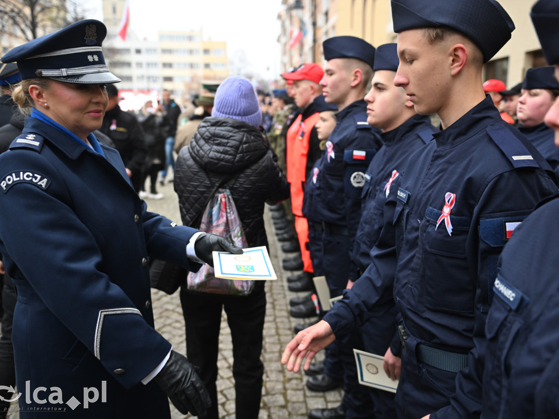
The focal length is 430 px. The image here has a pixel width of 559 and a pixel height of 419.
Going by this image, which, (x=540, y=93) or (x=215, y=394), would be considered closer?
(x=215, y=394)

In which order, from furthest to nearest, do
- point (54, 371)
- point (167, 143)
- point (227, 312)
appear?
point (167, 143)
point (227, 312)
point (54, 371)

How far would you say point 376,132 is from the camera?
11.0 feet

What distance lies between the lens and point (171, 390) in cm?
172

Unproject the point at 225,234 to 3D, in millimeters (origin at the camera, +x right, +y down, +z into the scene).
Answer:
(-330, 152, 2670)

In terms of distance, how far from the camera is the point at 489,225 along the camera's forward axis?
4.46 feet

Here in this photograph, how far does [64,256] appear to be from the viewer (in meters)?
1.57

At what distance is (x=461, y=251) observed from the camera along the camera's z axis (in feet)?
4.79

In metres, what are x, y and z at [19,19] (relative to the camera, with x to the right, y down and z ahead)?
(-6.93, -5.07, 11.82)

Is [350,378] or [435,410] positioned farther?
[350,378]

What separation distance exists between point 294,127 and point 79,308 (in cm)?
415

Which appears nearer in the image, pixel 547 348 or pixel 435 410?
pixel 547 348

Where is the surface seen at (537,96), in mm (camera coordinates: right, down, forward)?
(2344, -1032, 3884)

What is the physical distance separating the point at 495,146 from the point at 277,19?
207 feet

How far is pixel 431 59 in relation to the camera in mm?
1637

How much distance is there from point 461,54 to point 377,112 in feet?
4.16

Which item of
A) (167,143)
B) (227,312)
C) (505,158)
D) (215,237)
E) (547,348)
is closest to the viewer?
(547,348)

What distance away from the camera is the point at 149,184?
1286 centimetres

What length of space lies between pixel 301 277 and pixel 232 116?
333 centimetres

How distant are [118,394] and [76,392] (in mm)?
180

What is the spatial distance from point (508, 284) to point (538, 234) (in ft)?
0.48

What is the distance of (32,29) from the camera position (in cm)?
1081

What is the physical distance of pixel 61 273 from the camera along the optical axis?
158 cm
